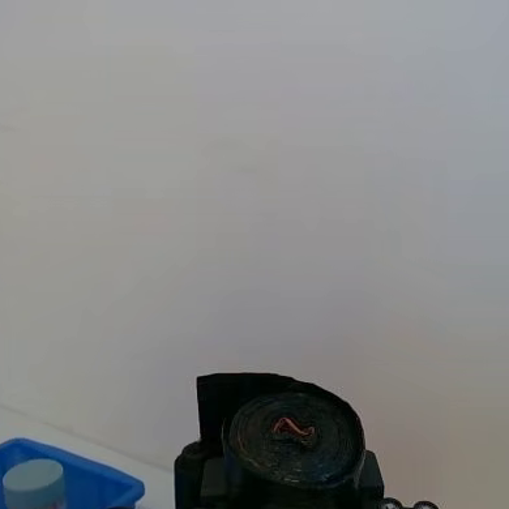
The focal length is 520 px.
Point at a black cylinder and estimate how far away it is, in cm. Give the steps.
Location: (294, 444)
Edge pixels: (229, 487), (357, 479)
Size in pixels = √((357 - 229)² + (487 - 479)²) = 128 px
Actual size ≈ 3.4 cm
Distance from the camera = focal length · actual size / size in pixels = 520 · 3.4 / 128 = 13.8 cm
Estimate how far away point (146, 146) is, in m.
0.520
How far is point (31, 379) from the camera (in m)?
0.698
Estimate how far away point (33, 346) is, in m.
0.679
